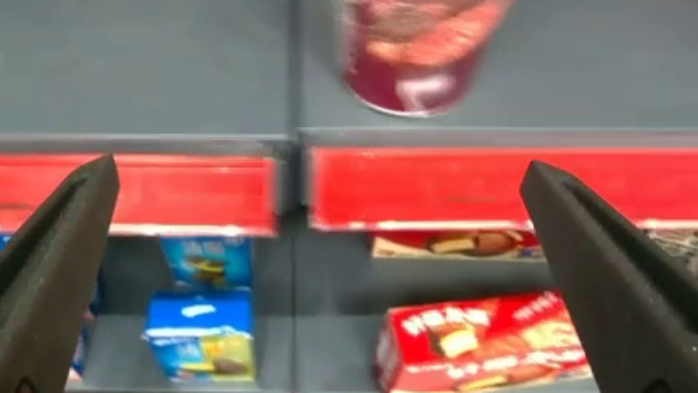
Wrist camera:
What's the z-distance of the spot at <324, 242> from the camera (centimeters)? 68
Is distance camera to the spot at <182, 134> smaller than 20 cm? no
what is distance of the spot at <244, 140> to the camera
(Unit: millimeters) 244
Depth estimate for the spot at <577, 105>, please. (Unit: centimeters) 27
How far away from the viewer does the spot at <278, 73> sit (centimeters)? 27
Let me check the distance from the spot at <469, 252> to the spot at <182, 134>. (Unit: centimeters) 50
